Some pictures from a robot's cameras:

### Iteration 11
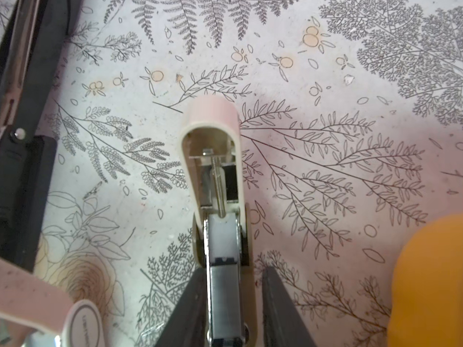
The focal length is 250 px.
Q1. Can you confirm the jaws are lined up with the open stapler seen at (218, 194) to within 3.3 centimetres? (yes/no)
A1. yes


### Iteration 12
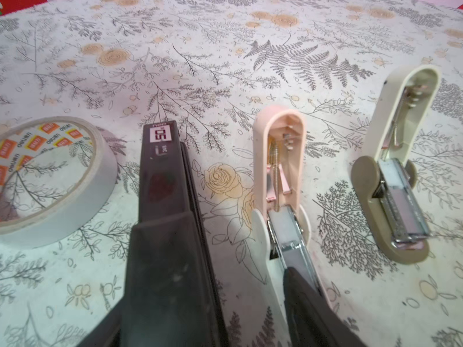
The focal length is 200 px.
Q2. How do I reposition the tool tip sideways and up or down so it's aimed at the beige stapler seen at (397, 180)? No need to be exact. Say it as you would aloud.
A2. twelve centimetres to the right, two centimetres up


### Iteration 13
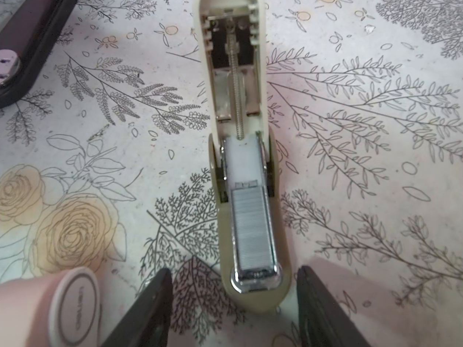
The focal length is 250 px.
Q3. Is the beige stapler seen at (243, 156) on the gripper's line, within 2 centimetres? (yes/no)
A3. no

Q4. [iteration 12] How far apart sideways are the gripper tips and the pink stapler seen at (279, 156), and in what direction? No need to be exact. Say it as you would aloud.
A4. three centimetres to the right

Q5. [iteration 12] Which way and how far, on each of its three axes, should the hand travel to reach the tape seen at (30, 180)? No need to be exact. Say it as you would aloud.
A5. fifteen centimetres to the left, one centimetre up, seven centimetres forward

